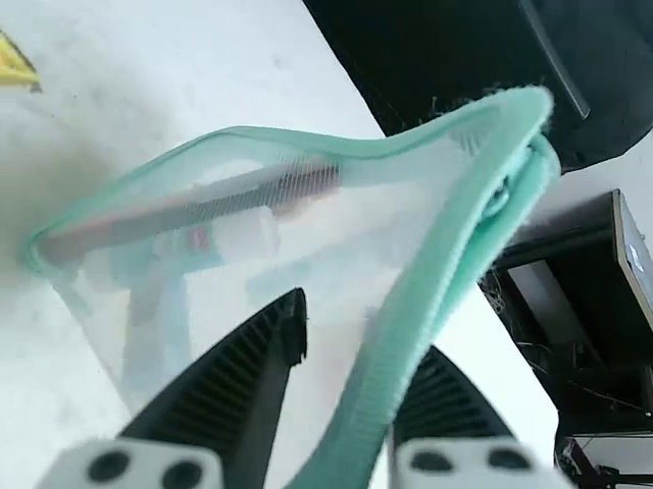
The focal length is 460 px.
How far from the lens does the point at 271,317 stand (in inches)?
4.93

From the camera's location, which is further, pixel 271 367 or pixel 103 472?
pixel 271 367

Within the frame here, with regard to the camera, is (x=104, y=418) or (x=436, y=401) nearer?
(x=436, y=401)

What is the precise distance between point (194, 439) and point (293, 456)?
0.755 ft

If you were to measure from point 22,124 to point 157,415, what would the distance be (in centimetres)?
20.4

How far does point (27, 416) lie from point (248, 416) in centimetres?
16.8

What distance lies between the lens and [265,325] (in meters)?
0.121

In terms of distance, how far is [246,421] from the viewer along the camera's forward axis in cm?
8.9

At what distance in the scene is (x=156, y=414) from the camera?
88 millimetres

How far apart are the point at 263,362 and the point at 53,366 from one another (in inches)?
6.30

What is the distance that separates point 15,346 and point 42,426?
3.8cm

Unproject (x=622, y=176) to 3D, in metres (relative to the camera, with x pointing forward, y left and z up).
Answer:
(1.599, -0.993, 0.236)

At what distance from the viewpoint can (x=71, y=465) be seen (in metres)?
0.071

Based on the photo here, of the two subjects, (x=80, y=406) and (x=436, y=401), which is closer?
(x=436, y=401)

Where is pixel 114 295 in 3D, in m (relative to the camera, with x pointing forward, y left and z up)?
(0.235, 0.112, -0.026)

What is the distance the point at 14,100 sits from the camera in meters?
0.225

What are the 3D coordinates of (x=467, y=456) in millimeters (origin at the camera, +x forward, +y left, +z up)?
(77, -22, -35)

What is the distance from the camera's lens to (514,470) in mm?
76

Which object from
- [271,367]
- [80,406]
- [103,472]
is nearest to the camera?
[103,472]

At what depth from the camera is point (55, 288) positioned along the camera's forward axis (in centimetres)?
22.3

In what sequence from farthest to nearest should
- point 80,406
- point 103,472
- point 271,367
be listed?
point 80,406 > point 271,367 > point 103,472

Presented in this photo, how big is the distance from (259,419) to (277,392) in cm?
1.8

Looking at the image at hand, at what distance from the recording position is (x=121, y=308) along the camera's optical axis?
23.6 cm
